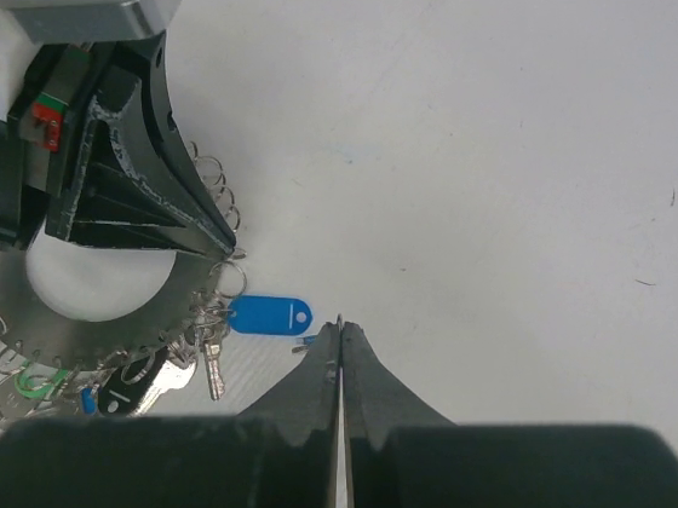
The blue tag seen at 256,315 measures two centimetres across.
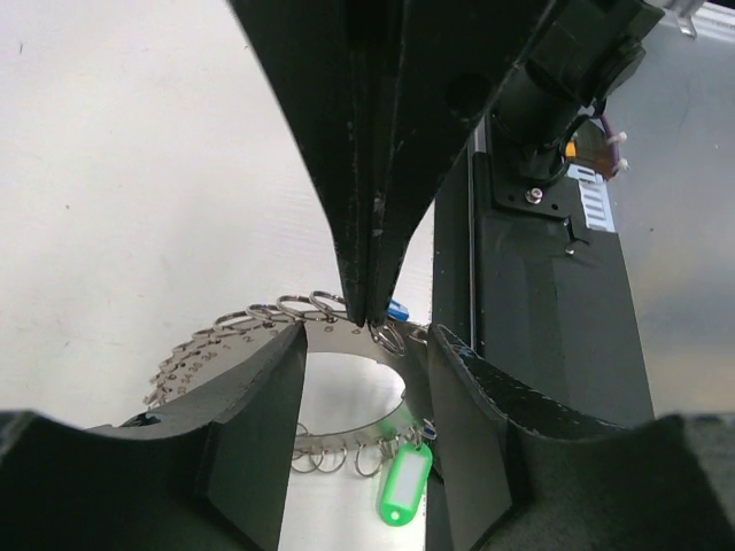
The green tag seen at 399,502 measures two centimetres across.
